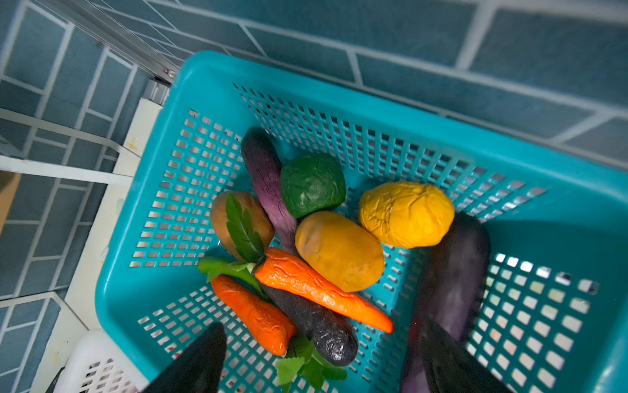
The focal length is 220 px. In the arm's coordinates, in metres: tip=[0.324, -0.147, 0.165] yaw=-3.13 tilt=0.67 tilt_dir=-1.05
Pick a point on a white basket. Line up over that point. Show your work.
White basket: pixel (99, 370)
Spot straight below the gripper: (358, 281)
Error right in the picture ≈ -0.276 m
Error up in the picture ≈ -0.100 m
Picture right, in the arm's axes = (cos(yaw), sin(yaw)) = (cos(-3.13), sin(-3.13)) = (-1.000, -0.012)
Picture up, in the arm's axes = (-sin(yaw), cos(yaw)) = (0.012, -1.000)
Move = error right * picture right + error up * picture up = -0.276 * (-1.000, -0.012) + (-0.100) * (0.012, -1.000) = (0.275, 0.103) m
Goal = tip + move = (0.324, -0.147) + (0.275, 0.103) = (0.599, -0.044) m
Distance to move = sqrt(0.275^2 + 0.103^2) = 0.294 m
Already lined up (within 0.02 m)? 0.294 >= 0.02, so no
